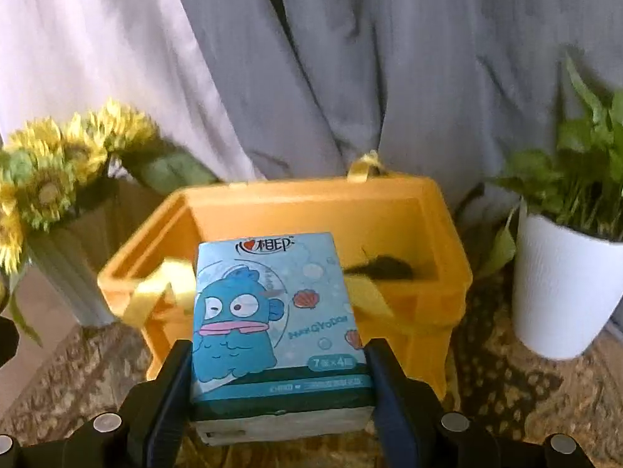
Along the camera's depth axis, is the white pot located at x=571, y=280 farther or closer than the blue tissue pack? farther
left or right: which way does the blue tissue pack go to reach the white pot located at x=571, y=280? right
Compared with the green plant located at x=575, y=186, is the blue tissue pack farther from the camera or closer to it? closer
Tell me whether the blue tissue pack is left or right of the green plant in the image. left
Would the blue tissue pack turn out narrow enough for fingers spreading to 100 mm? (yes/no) yes
